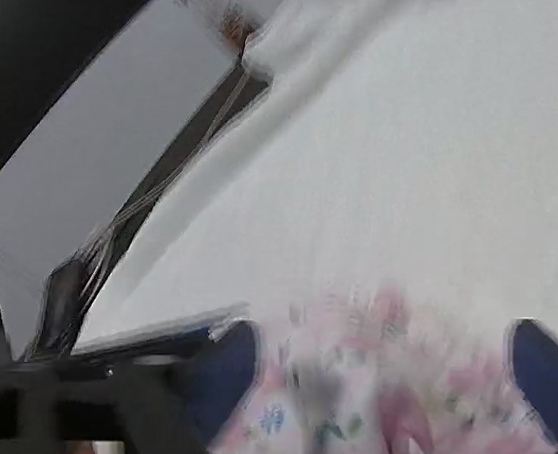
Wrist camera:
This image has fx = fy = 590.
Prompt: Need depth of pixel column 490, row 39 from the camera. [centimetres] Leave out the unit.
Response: 37.8

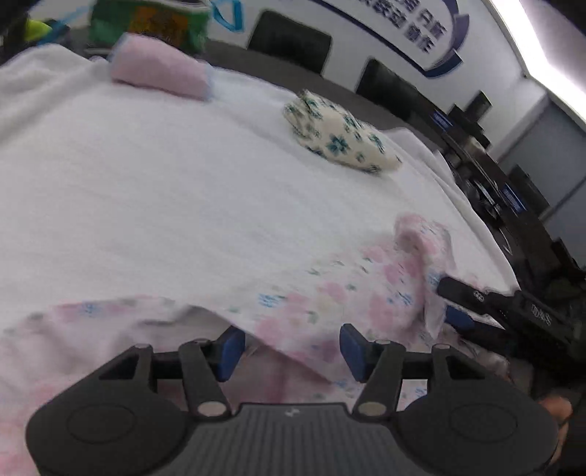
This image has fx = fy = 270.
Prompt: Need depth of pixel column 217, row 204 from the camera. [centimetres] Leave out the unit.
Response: 22.5

